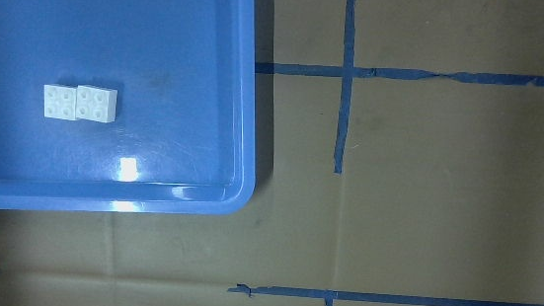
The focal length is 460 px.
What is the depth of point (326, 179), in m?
0.474
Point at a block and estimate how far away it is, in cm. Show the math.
Location: (95, 102)
Edges: (94, 120), (97, 87)
Apparent span = sqrt((97 - 94)^2 + (120 - 87)^2) = 33 px
True span: about 3.3 cm
Depth = focal length * true span / apparent span = 460 * 3.3 / 33 = 46.0 cm
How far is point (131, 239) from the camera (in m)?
0.502
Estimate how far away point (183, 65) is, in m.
0.455
